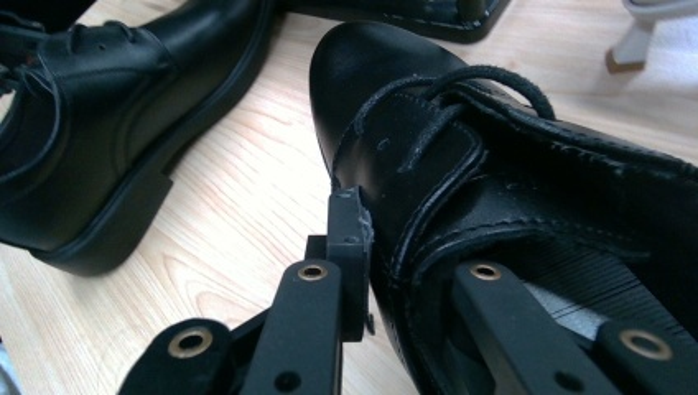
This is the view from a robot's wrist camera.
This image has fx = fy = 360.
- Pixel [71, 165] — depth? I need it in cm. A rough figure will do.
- Depth: 21 cm.
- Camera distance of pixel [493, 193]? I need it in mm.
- I'd say 83 mm.
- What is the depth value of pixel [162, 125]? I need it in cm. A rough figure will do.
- The depth is 25 cm.
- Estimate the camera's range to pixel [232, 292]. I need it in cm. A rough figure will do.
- 22 cm or so.
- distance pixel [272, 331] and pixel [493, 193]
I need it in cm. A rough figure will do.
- Close to 6 cm.
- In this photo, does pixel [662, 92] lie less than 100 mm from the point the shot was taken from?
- nope
